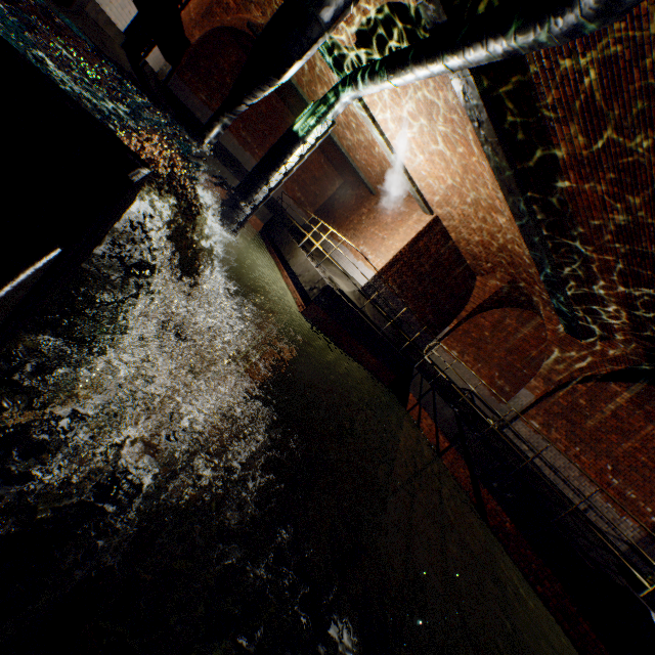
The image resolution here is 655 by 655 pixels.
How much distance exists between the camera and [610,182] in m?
5.48

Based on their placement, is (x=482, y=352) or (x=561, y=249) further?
(x=482, y=352)

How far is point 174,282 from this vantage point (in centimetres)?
1032

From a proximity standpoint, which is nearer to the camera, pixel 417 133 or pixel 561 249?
pixel 561 249

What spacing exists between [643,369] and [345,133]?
13.2 m

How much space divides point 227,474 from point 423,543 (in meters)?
5.54

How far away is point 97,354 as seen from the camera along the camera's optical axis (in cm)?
771

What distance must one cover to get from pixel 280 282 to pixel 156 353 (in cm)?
474

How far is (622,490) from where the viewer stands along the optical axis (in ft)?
27.9

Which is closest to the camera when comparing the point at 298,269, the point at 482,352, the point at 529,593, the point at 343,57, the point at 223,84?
the point at 529,593

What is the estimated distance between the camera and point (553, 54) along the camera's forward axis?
15.0 feet

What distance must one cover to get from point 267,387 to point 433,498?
5919 millimetres

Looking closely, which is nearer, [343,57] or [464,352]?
[343,57]

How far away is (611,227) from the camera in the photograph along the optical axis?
20.3ft

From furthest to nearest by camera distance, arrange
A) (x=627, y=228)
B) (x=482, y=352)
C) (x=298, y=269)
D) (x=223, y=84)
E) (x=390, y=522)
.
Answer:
1. (x=223, y=84)
2. (x=482, y=352)
3. (x=298, y=269)
4. (x=390, y=522)
5. (x=627, y=228)

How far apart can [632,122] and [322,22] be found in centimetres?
440

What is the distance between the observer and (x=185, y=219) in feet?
54.5

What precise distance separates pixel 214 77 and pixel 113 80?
1548 centimetres

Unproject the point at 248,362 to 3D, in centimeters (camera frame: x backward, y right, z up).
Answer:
(-1019, -247, -110)

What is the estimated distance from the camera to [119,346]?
8656 millimetres

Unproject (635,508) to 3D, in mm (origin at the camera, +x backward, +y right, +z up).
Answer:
(-8211, 7711, -4529)

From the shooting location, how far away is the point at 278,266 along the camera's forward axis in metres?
13.1

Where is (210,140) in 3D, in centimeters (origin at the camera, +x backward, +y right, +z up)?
(-1272, -455, 725)
